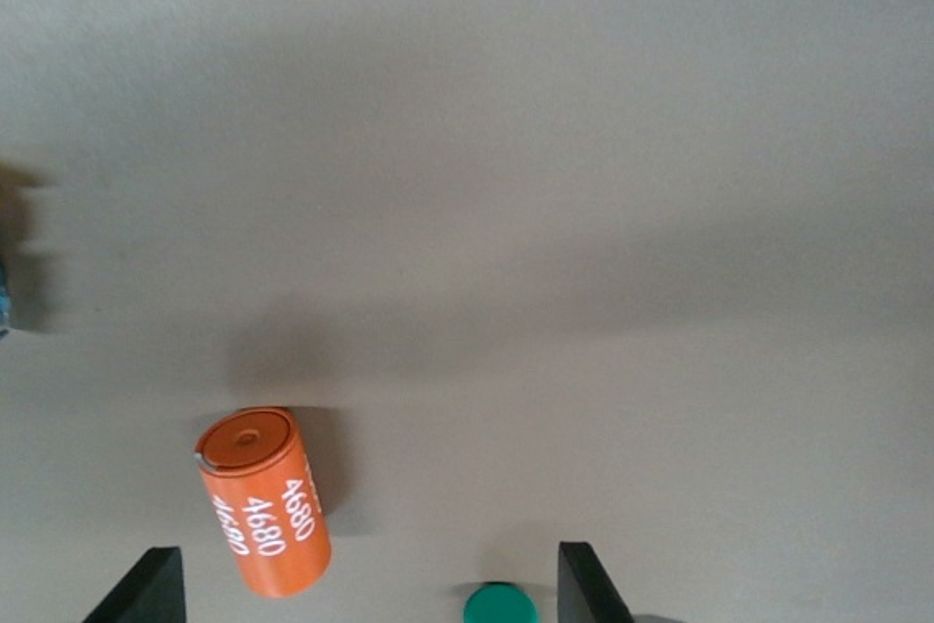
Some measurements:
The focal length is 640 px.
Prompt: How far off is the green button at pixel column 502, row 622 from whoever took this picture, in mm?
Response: 323

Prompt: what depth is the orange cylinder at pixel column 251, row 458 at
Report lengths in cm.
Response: 27.0

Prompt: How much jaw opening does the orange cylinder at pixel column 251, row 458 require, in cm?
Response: 4.3

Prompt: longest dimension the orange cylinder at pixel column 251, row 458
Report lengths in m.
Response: 0.089

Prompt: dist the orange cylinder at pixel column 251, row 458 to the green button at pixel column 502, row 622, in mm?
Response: 158

